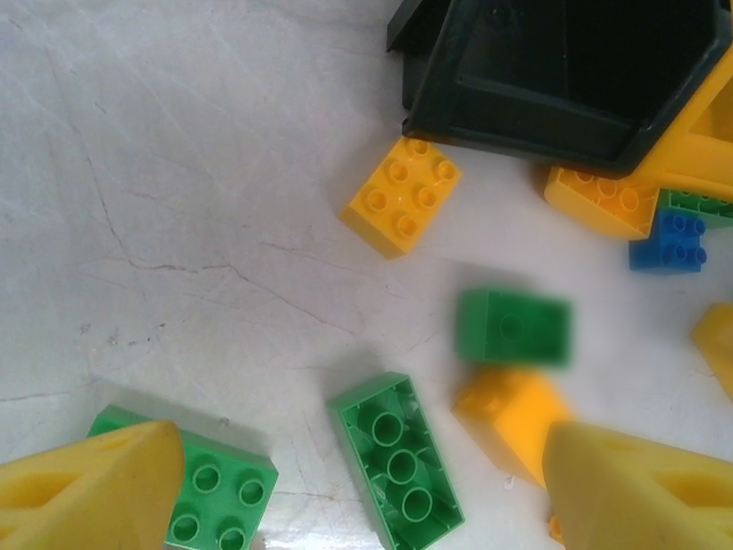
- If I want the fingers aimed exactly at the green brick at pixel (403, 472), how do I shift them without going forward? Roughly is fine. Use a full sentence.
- Getting the TCP in line with the green brick at pixel (403, 472) takes 2 cm right and 7 cm down.
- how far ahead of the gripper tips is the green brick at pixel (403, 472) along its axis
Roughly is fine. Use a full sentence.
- The approach depth from the fingertips to the green brick at pixel (403, 472) is about 6 cm.
